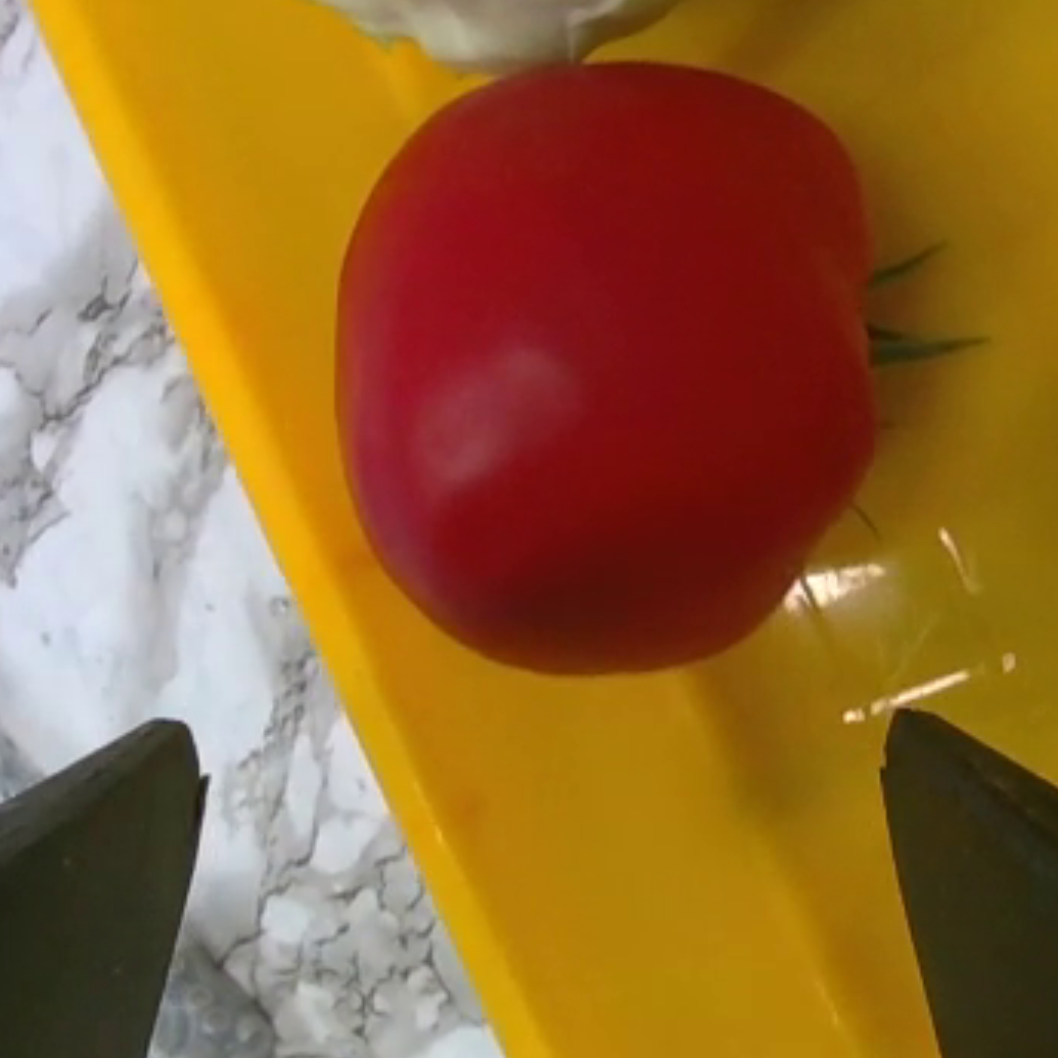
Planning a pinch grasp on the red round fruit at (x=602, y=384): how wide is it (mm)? 64 millimeters
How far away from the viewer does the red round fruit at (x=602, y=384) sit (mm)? 130 millimeters
